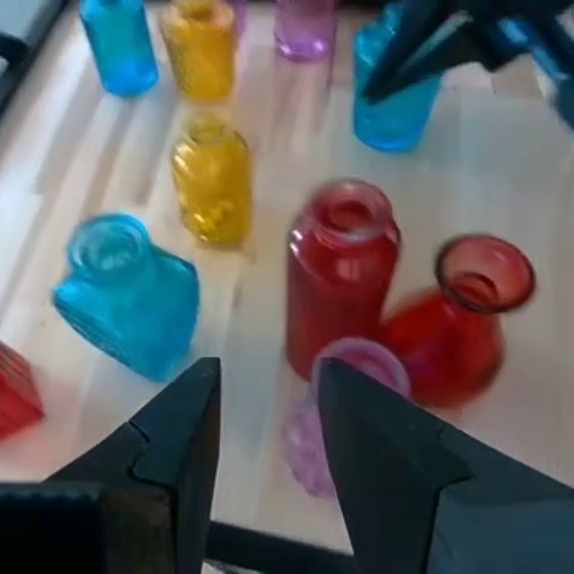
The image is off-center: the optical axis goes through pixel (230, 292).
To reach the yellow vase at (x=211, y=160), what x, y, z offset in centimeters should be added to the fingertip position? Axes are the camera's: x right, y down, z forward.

(-2.3, -11.2, 25.6)

